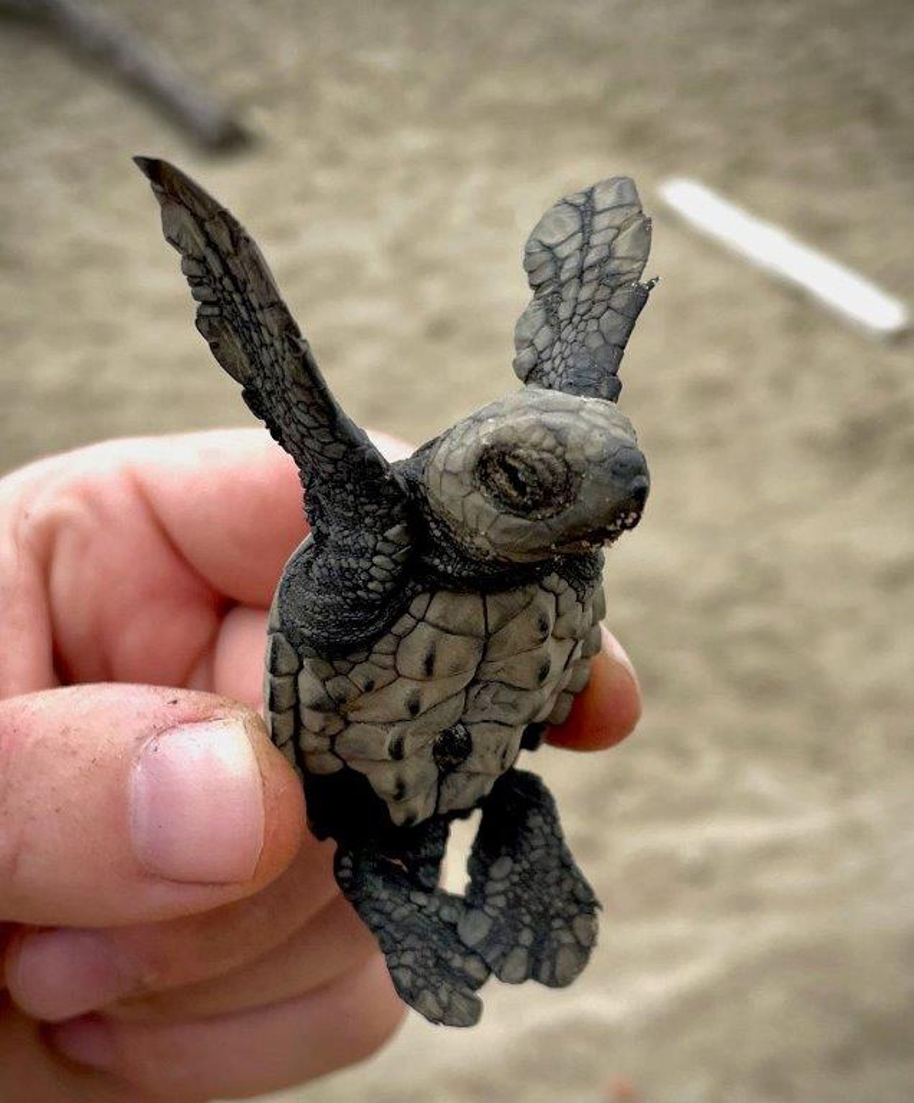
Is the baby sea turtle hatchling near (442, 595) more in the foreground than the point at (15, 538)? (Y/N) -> Y
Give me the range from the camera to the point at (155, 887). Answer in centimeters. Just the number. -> 18
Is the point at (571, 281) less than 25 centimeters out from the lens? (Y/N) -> Y
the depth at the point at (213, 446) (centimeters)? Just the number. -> 24
